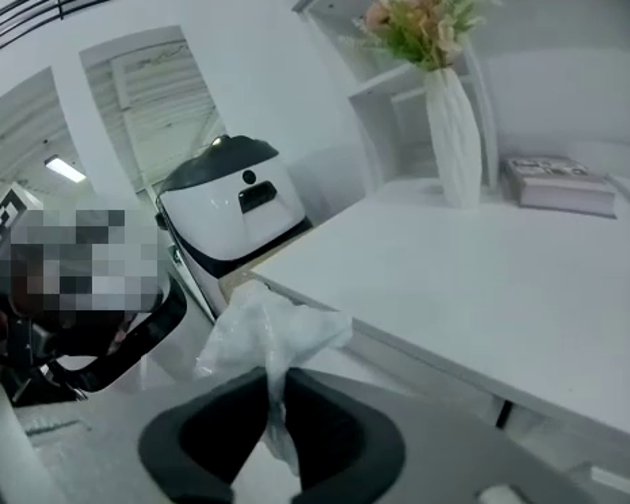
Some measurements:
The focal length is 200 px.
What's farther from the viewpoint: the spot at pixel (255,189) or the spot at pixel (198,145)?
the spot at pixel (198,145)

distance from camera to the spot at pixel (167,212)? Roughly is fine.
720 mm

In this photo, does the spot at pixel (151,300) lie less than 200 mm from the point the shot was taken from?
yes

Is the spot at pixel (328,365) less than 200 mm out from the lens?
no

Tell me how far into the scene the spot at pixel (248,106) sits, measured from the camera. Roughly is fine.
1023 mm

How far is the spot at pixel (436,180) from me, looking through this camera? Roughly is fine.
468 mm

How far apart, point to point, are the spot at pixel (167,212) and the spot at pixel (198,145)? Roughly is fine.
3662 mm

